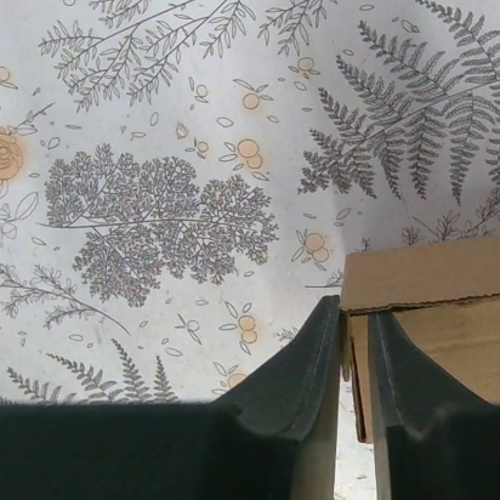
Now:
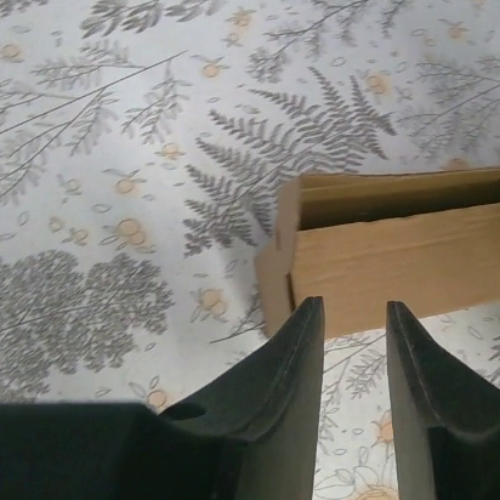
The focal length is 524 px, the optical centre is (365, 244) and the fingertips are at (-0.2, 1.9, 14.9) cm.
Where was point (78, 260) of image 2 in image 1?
[196, 172]
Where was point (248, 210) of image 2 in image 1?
[376, 155]
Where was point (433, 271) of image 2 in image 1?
out of view
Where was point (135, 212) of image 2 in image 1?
[256, 133]
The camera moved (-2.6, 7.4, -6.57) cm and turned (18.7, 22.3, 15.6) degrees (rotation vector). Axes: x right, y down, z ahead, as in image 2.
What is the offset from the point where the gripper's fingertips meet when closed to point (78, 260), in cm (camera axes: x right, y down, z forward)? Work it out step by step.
In image 1: (196, 172)
Lens distortion: small
With the camera's turn undone = (196, 172) rotated by (-18.7, -22.3, -15.6) degrees = (-77, 445)
Disparity in y = 445 − 260 = 185 px
Pixels from centre = 445 − 244 = 201 px
Depth = (focal length × move down − pixels from centre × move ahead) / disparity = (524 × 7.4 − 201 × (-6.57)) / 185 = (3877.6 − (-1320.57)) / 185 = 5198.17 / 185 = 28.1 cm
Right of the camera ≈ -15.6 cm
Down from the camera ≈ 0.8 cm
From the fingertips = (right, down, depth) − fingertips = (-15.6, 0.8, 28.1) − (-0.2, 1.9, 14.9) = (-15.4, -1.1, 13.2) cm
Would closing now pinch that exact spot? no
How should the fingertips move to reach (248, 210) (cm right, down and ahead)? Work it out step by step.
In image 1: (376, 155)
Lens distortion: small
With the camera's turn undone = (376, 155) rotated by (-18.7, -22.3, -15.6) degrees = (161, 358)
Disparity in y = 358 − 210 = 148 px
Pixels from centre = 358 − 244 = 114 px
Depth = (focal length × move down − pixels from centre × move ahead) / disparity = (524 × 7.4 − 114 × (-6.57)) / 148 = (3877.6 − (-748.98)) / 148 = 4626.58 / 148 = 31.3 cm
Right of the camera = (x − centre x) × depth / focal length = (248 − 365) × 31.3 / 524 = -7.0 cm
Down from the camera = (y − centre y) × depth / focal length = (210 − 244) × 31.3 / 524 = -2.0 cm
From the fingertips = (right, down, depth) − fingertips = (-7.0, -2.0, 31.3) − (-0.2, 1.9, 14.9) = (-6.8, -3.9, 16.4) cm
Would closing now pinch that exact spot? no
